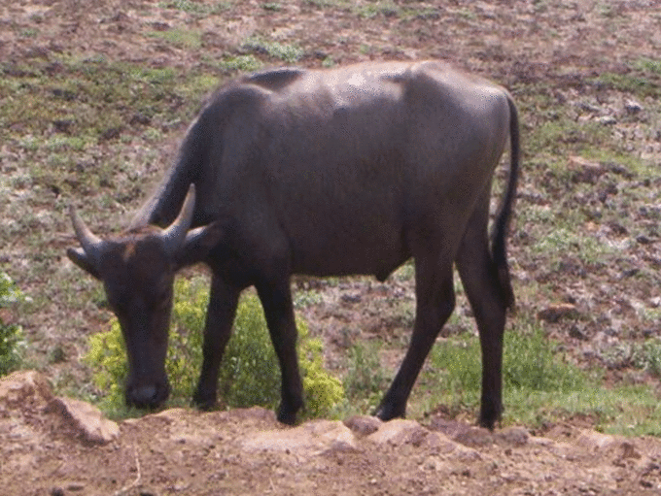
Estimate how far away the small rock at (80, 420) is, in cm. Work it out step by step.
Opposite edges: (54, 396), (111, 441)
Actual size ≈ 28.0 cm
Size in pixels = √((111 - 54)² + (441 - 396)²) = 73 px
Focal length ≈ 2770 px
Distance from the camera = focal length · actual size / size in pixels = 2770 · 28.0 / 73 = 1062.5 cm
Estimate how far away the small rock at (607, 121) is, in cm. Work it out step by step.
Opposite edges: (597, 120), (616, 120)
Actual size ≈ 20.8 cm
Size in pixels = 616 - 597 = 19 px
Distance from the camera = focal length · actual size / size in pixels = 2770 · 20.8 / 19 = 3032.4 cm
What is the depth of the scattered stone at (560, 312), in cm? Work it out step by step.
Opposite edges: (537, 316), (576, 308)
Actual size ≈ 29.3 cm
Size in pixels = √((576 - 537)² + (316 - 308)²) = 40 px
Distance from the camera = focal length · actual size / size in pixels = 2770 · 29.3 / 40 = 2029.0 cm
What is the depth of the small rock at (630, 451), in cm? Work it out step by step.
Opposite edges: (621, 456), (640, 456)
Actual size ≈ 7.6 cm
Size in pixels = 640 - 621 = 19 px
Distance from the camera = focal length · actual size / size in pixels = 2770 · 7.6 / 19 = 1108.0 cm
